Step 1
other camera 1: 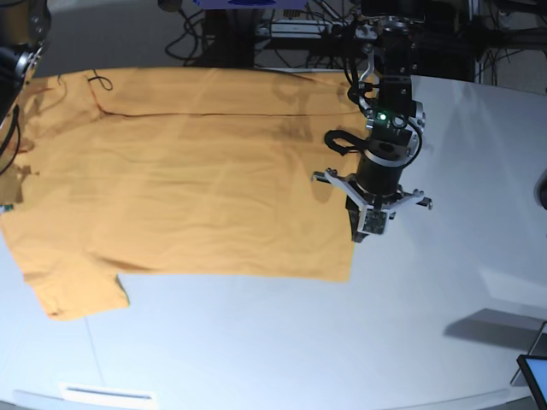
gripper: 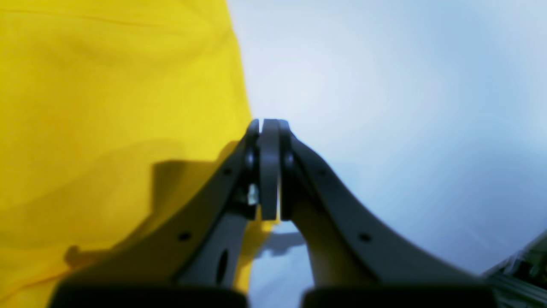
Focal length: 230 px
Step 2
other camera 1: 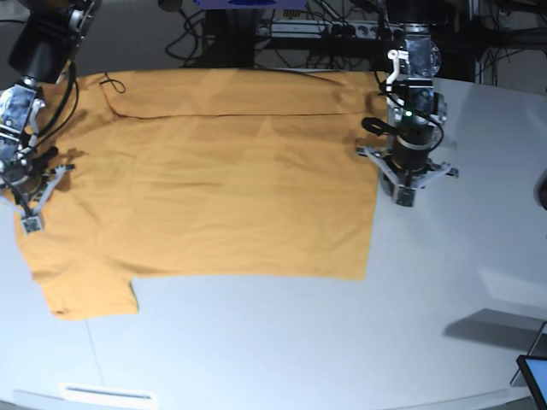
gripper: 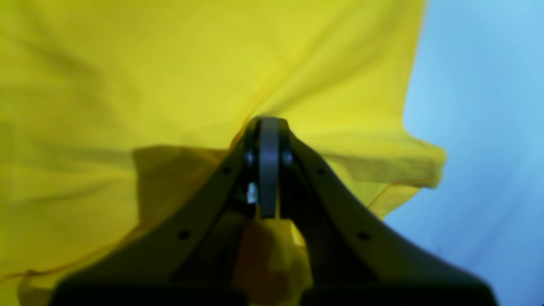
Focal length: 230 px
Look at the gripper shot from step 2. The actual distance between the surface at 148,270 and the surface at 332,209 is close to 0.046 m.
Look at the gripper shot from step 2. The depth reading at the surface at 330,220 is 0.062 m.
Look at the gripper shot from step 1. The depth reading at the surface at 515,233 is 0.351 m.
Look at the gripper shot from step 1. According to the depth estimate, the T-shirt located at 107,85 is 0.132 m from the camera.
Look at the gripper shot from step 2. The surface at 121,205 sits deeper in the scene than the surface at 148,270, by 0.079 m.
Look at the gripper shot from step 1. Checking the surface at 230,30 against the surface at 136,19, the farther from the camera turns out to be the surface at 230,30.
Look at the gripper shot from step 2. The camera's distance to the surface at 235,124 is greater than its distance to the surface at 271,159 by 0.051 m.
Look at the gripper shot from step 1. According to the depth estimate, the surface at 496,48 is 0.263 m from the camera.
